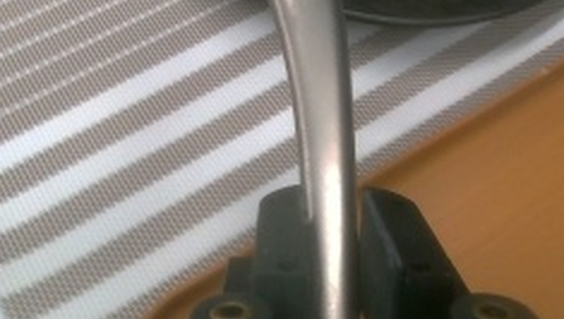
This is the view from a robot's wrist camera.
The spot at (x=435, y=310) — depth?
approximately 7.3 centimetres

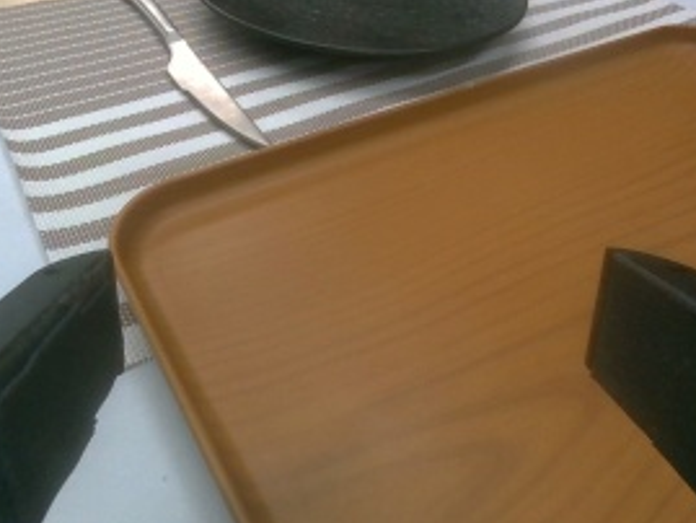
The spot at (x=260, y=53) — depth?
approximately 31.6 centimetres

